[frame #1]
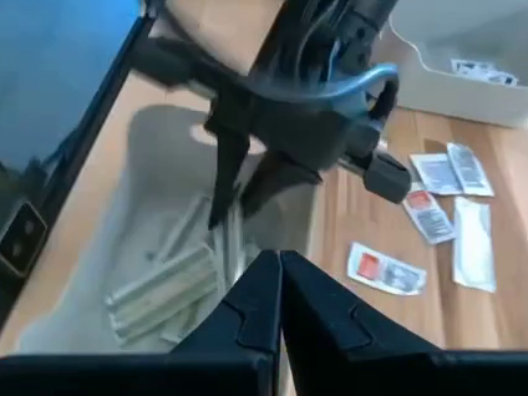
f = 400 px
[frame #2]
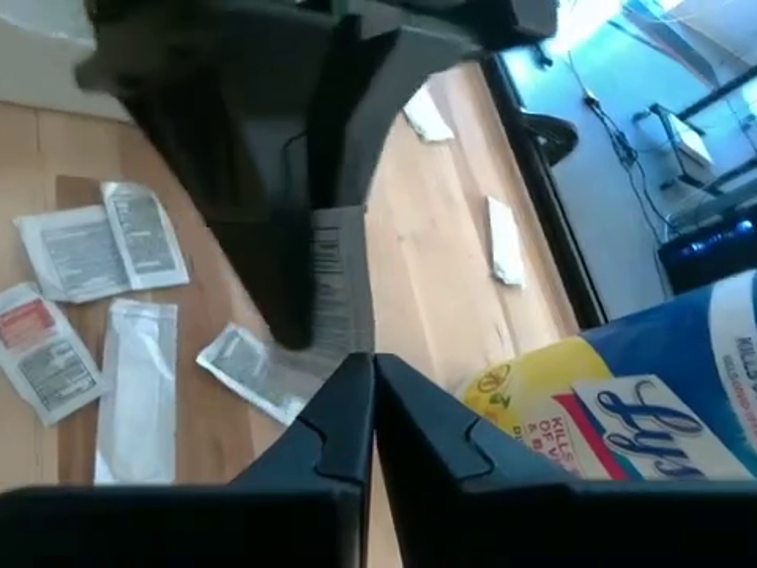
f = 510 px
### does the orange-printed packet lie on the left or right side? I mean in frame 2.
Left.

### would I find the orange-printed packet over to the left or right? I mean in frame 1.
Right.

